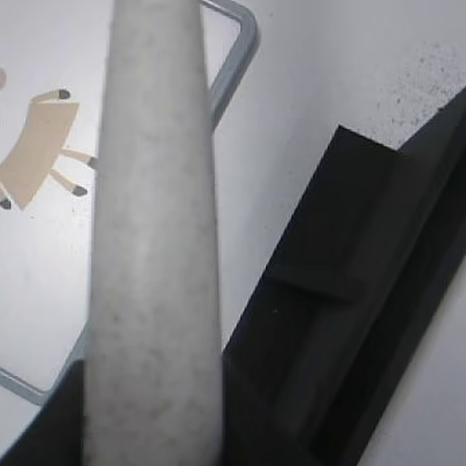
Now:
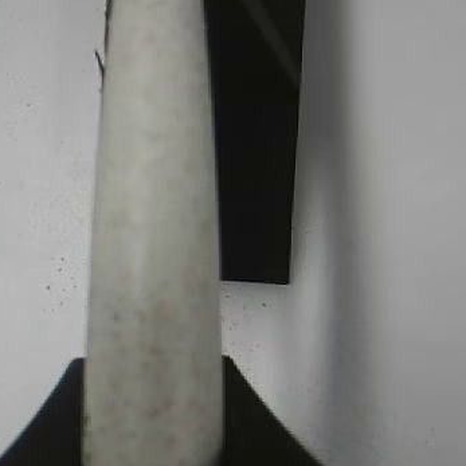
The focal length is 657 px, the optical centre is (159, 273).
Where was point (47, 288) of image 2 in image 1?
hidden
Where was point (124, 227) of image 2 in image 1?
moved
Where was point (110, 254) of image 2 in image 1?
moved
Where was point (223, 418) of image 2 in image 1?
on the gripper
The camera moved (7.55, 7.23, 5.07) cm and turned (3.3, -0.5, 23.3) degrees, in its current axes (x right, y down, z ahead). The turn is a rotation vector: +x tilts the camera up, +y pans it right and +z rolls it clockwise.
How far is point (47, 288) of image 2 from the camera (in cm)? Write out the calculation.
In image 1: hidden, so can't triangulate
Estimated depth ≈ 27.1 cm
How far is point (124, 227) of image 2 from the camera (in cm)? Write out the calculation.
In image 1: it moved, so can't triangulate
Estimated depth ≈ 9.3 cm
